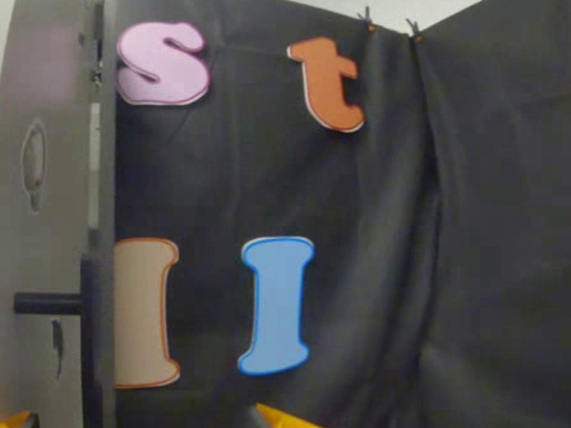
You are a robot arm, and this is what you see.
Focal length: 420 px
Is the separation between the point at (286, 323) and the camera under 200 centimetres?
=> Yes
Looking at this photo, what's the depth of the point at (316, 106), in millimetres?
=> 880 millimetres
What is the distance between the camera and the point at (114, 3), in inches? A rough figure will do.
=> 16 inches
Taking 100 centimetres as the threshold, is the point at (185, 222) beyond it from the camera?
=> No
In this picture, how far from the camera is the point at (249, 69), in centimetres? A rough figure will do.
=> 83 centimetres
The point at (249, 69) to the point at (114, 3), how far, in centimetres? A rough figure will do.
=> 45 centimetres
